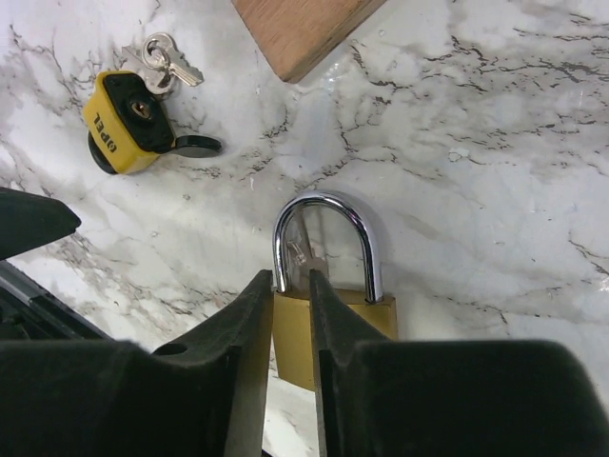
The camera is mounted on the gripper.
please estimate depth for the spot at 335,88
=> Estimated at 16.3 centimeters.
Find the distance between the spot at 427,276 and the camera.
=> 16.3 centimeters or so.
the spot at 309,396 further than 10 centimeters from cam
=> Yes.
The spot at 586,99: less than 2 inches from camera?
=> No.
